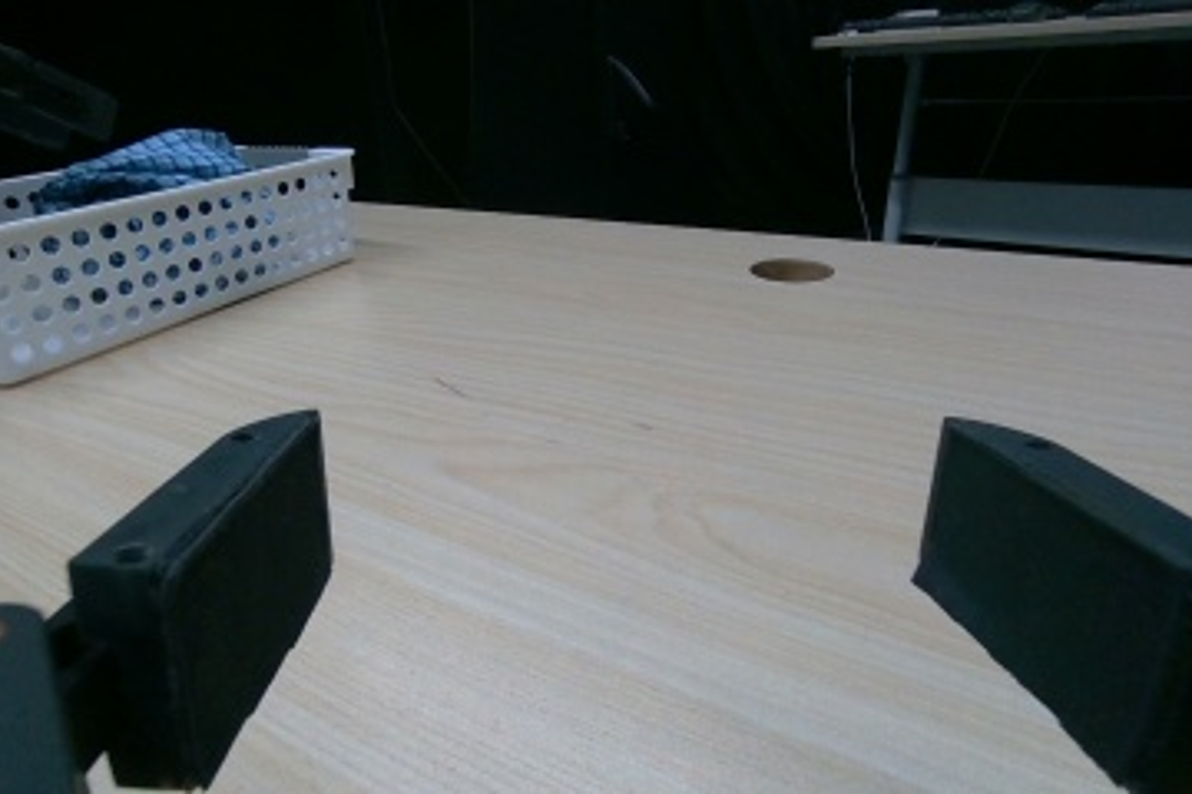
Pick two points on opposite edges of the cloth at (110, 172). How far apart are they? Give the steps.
Real size ≈ 11.7 cm
Edge pixels: (44, 187), (234, 145)
Apparent size = √((234 - 44)² + (187 - 145)²) = 195 px
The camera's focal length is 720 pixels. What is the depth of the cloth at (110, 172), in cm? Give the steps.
Depth = focal length · real size / apparent size = 720 · 11.7 / 195 = 43.2 cm
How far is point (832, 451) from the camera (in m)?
0.250
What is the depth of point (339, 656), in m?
0.178
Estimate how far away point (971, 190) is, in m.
1.724
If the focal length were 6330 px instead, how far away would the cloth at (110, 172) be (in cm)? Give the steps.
Depth = focal length · real size / apparent size = 6330 · 11.7 / 195 = 379.8 cm
